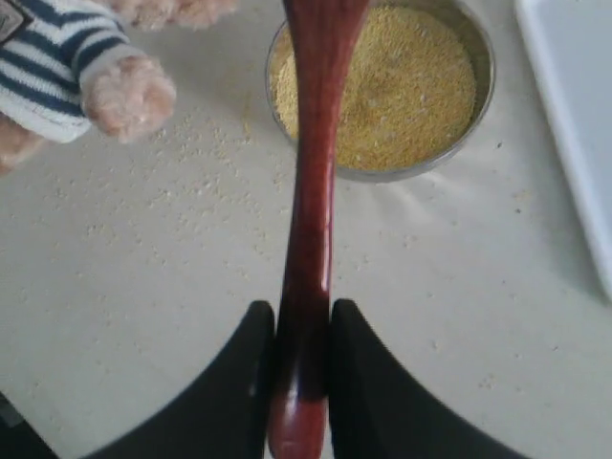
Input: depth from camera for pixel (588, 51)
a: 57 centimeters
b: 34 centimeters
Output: b
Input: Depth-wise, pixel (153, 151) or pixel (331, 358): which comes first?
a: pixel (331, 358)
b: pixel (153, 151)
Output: a
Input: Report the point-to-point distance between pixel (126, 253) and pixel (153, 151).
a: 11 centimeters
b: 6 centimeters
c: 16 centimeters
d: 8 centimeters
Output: d
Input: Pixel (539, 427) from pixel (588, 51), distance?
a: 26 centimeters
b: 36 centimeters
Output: a
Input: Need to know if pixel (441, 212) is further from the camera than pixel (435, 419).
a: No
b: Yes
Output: b
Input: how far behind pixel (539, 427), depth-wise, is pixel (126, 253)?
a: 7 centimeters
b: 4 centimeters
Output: a
